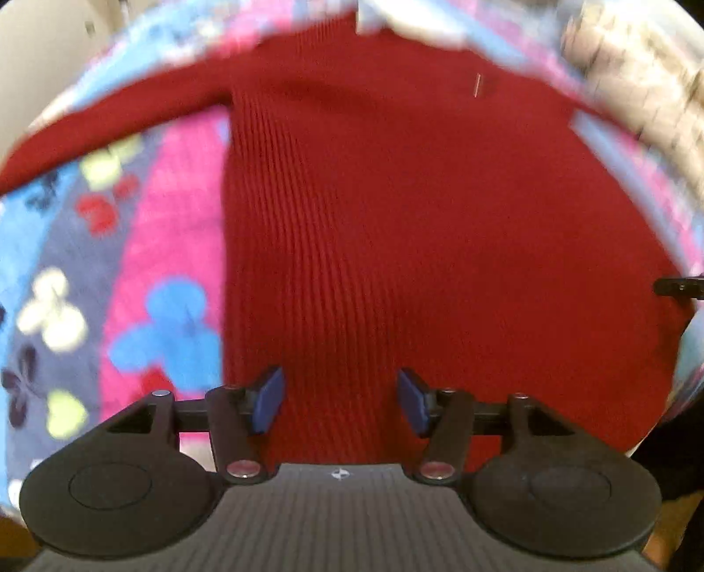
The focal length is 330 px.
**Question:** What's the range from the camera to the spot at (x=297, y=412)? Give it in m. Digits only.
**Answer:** 0.152

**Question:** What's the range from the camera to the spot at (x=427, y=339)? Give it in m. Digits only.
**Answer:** 0.179

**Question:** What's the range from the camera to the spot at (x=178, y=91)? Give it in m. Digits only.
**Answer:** 0.272

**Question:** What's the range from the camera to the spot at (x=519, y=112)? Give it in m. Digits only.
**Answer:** 0.338

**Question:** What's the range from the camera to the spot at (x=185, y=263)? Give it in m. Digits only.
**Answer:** 0.189

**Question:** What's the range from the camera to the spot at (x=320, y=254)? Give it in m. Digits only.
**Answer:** 0.195

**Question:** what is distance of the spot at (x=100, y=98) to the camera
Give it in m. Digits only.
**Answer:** 0.271

